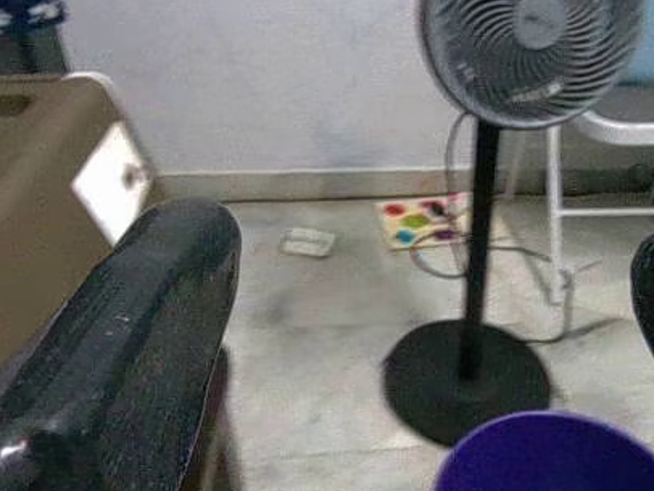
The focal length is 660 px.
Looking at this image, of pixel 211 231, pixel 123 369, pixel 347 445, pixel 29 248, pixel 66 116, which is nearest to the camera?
pixel 123 369

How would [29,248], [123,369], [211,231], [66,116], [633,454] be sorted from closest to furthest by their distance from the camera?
[123,369], [211,231], [29,248], [66,116], [633,454]

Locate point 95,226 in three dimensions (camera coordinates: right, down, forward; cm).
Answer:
(-13.5, -1.2, 40.1)

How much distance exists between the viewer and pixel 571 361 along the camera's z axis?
1151 millimetres

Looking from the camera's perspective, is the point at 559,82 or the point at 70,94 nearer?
the point at 70,94

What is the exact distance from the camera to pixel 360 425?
1.06 meters

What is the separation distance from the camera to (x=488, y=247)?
95.9 centimetres

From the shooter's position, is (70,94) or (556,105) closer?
(70,94)

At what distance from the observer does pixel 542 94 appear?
73.0 cm

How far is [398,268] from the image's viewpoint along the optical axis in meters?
1.38

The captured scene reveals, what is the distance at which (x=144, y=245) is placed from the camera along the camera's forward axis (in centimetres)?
8.1

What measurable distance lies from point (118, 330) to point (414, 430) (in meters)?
1.03

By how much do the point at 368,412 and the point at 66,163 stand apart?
2.599ft

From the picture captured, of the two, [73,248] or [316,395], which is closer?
[73,248]

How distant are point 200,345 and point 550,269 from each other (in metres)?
1.36

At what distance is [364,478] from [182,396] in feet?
3.18

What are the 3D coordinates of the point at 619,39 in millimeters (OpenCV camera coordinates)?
(334, -236, 706)

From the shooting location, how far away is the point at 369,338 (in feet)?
4.00

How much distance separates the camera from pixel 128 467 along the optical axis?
0.07 meters

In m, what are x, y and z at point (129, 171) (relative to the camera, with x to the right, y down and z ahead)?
(-0.135, -0.051, 0.465)

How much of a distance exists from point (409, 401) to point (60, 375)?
105.2 cm

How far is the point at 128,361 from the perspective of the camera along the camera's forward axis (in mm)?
66

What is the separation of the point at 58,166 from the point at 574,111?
0.57m
